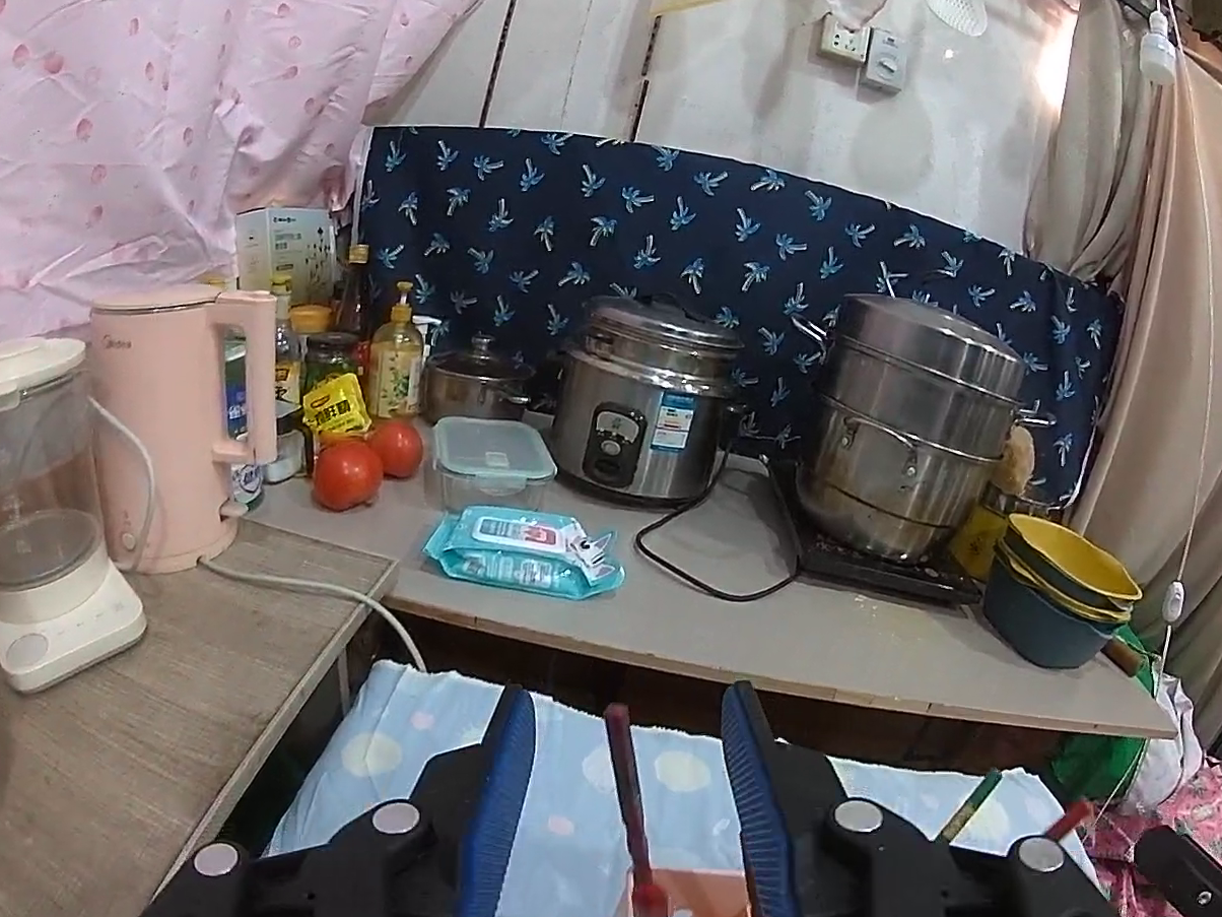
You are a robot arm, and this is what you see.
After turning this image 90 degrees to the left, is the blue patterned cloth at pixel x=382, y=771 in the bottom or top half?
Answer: bottom
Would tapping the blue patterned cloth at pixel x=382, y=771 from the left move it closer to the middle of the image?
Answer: yes
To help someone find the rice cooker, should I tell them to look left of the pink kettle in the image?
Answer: no
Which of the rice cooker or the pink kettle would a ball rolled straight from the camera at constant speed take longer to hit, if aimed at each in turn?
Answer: the rice cooker
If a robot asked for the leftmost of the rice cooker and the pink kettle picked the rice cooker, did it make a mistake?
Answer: yes
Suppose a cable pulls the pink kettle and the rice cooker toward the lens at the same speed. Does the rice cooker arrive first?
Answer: no
